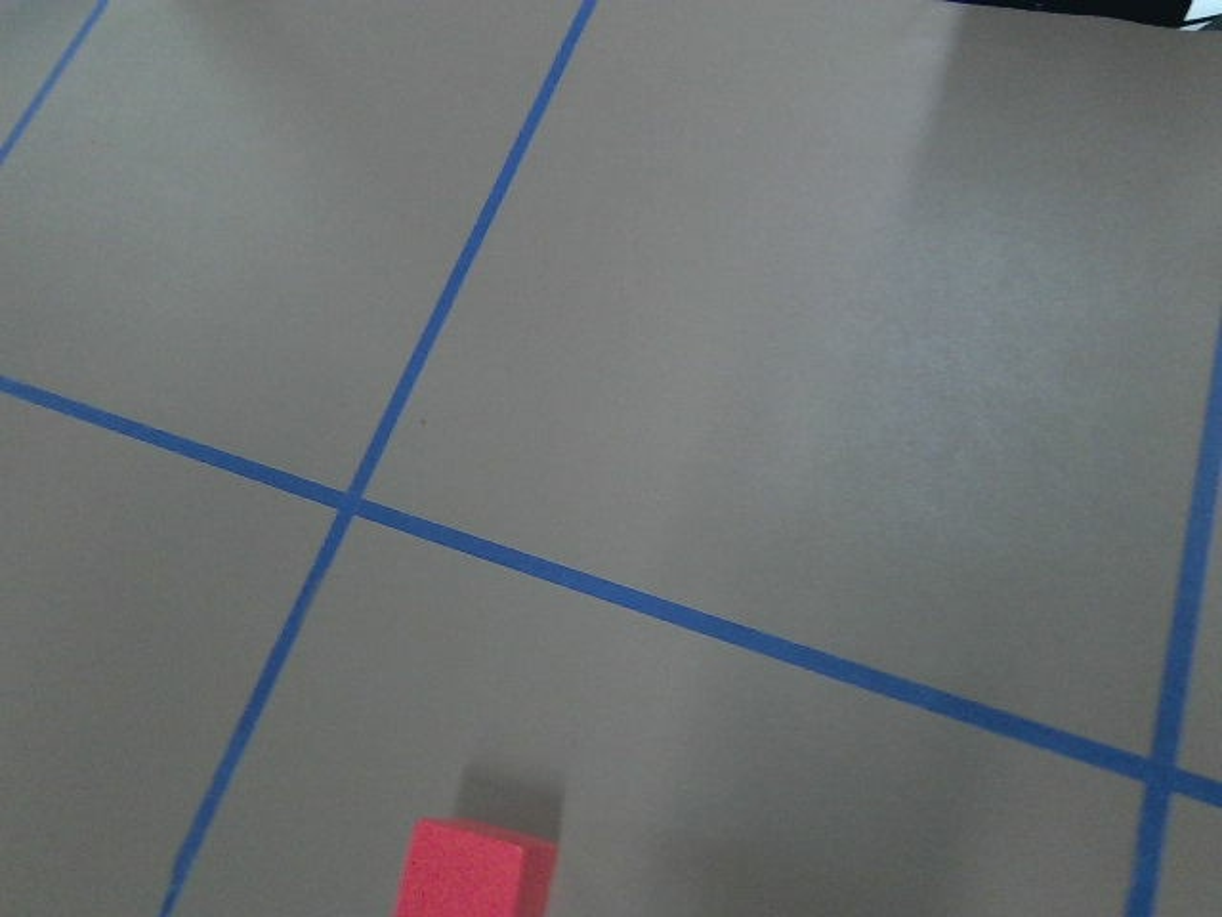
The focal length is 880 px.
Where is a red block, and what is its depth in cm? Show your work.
Pixel: (468, 868)
Edge pixels: (405, 868), (552, 868)
Size in the image = 552 − 405 = 147 px
Actual size ≈ 6.5 cm
Depth = focal length × actual size / size in the image = 880 × 6.5 / 147 = 38.9 cm
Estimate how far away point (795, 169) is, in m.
0.50
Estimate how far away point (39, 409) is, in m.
0.55
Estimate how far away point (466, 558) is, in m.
0.46
